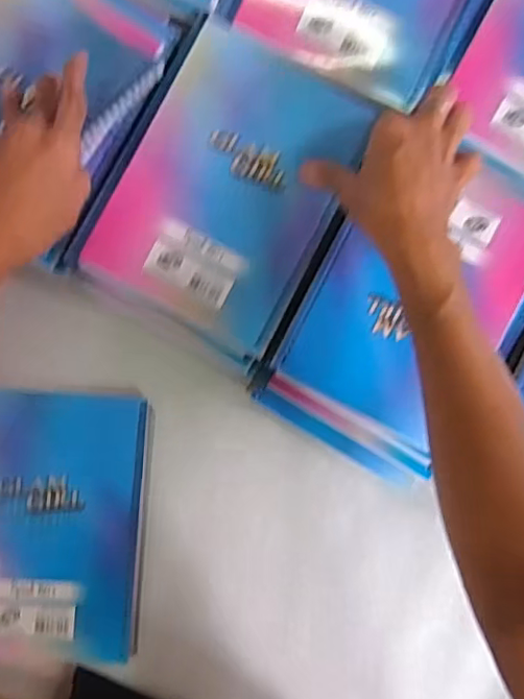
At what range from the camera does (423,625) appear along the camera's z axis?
0.48 m

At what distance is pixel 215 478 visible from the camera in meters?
0.47

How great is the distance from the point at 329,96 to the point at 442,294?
19.6 cm

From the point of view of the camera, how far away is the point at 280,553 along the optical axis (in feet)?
1.55

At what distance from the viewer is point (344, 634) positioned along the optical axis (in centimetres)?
47.8

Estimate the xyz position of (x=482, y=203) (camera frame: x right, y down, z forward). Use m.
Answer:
(0.164, -0.107, 0.480)

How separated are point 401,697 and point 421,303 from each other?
0.33 m

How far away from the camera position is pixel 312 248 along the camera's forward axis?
0.46m

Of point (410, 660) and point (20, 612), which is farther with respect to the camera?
point (410, 660)

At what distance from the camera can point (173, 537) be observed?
46.4 centimetres

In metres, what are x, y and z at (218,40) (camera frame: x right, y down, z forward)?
(-0.033, -0.223, 0.462)

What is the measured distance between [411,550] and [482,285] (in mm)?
212

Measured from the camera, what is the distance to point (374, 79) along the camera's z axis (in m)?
0.47

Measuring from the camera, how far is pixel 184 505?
468 millimetres

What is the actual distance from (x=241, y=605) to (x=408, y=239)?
0.980ft

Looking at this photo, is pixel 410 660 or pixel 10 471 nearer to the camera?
pixel 10 471

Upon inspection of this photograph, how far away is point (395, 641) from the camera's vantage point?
0.48 m

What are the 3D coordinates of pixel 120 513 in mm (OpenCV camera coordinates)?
(-106, 124, 447)

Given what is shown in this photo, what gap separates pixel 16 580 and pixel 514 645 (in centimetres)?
33.3

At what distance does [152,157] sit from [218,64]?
8.4 cm
